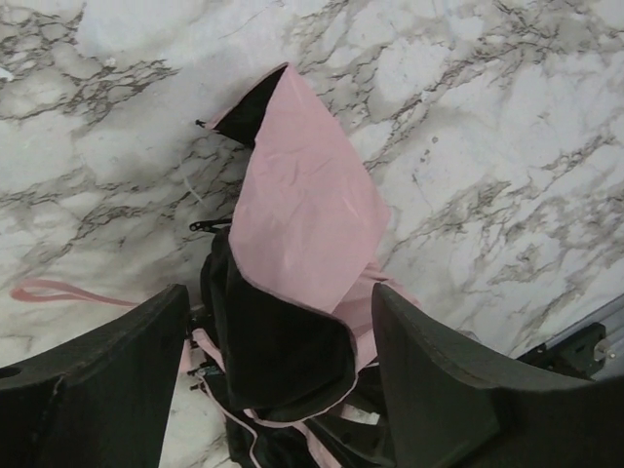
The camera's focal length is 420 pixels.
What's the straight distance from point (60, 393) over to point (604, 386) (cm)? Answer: Point (604, 386) lies at a distance from point (60, 393) of about 7.4 cm.
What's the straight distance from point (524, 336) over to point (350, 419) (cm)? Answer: Point (350, 419) lies at a distance from point (524, 336) of about 26.1 cm.
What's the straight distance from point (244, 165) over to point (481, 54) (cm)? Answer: Point (481, 54) lies at a distance from point (244, 165) of about 21.7 cm.
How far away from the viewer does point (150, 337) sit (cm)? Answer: From the viewpoint of this photo, point (150, 337) is 10.7 cm away.
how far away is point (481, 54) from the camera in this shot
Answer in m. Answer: Point (481, 54) is at a depth of 0.347 m.
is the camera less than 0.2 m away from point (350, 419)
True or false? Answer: False
